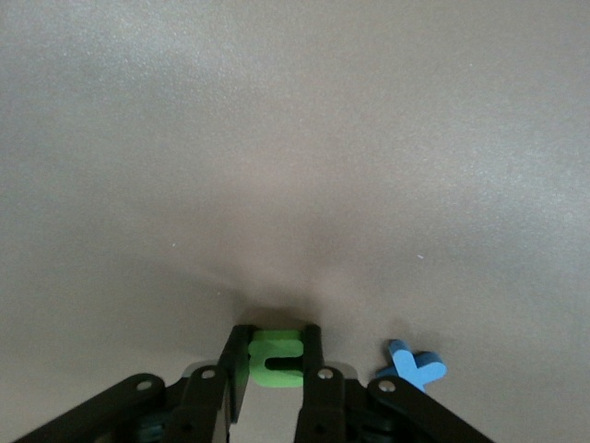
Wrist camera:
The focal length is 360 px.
The green c-shaped letter @ (277, 358) lies at roughly 15.5 cm from the camera.
The camera depth at the point at (42, 412) is 16.9 cm.
The camera sees the point at (353, 19) at a depth of 12.8 cm.
The direct distance between the green c-shaped letter @ (277, 358) and the point at (40, 286) works out to 10.8 cm.
